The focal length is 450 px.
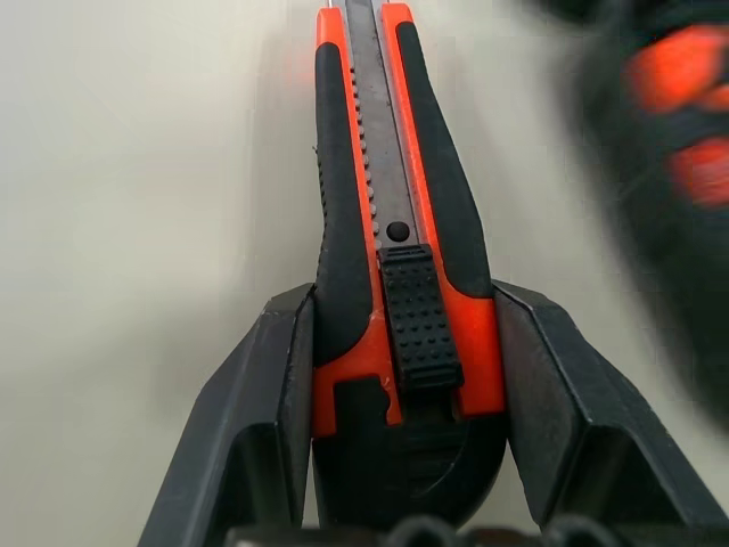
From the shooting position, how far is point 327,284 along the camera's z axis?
9.2 cm

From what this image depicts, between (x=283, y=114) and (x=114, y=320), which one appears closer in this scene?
(x=114, y=320)

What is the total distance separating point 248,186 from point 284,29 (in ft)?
0.186

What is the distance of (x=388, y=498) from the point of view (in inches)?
3.11

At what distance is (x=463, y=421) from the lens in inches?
3.28

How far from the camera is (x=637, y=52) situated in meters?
0.127

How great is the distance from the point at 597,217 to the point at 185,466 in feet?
0.395

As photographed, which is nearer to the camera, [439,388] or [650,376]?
[439,388]

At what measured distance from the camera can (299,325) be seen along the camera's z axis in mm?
77

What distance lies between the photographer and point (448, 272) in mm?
94

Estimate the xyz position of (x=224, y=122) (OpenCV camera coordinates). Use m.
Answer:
(-0.038, -0.041, 0.122)

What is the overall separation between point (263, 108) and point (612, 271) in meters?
0.105

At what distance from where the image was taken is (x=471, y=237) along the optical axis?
0.320ft

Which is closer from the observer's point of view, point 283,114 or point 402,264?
point 402,264

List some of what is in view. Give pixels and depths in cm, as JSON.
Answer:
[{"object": "orange-and-black utility knife", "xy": [393, 218], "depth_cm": 10.1}]

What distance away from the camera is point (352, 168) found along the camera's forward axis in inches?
4.16

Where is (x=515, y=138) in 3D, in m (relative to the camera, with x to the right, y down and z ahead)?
(0.045, -0.041, 0.134)

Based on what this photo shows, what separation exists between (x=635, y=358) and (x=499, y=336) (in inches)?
1.77
